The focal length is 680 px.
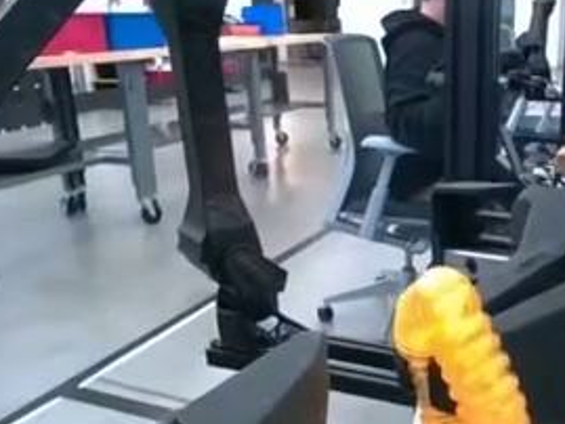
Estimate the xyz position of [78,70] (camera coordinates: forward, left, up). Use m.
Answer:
(4.190, 1.107, 0.789)

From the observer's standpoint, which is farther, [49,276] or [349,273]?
[49,276]

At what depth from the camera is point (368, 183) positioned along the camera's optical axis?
2.096 meters

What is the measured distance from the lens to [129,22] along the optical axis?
3.713 meters

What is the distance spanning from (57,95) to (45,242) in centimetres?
77.6

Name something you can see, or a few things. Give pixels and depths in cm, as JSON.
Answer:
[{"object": "coil", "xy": [467, 422], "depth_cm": 11.8}]

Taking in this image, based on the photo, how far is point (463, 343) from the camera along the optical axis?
11.4 centimetres

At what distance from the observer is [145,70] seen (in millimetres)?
3977

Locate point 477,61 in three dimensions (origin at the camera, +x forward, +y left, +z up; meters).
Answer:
(0.501, -0.146, 0.113)

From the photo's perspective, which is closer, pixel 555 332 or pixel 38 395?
pixel 555 332

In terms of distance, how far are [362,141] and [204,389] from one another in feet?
3.154

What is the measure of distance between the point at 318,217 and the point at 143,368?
65.54 inches

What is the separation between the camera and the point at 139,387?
7.749ft

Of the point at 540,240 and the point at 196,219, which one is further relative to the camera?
the point at 196,219

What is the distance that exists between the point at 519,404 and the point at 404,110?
1798mm

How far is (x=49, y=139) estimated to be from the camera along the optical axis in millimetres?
4032

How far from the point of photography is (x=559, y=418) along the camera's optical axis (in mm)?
132

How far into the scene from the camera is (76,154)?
3952 mm
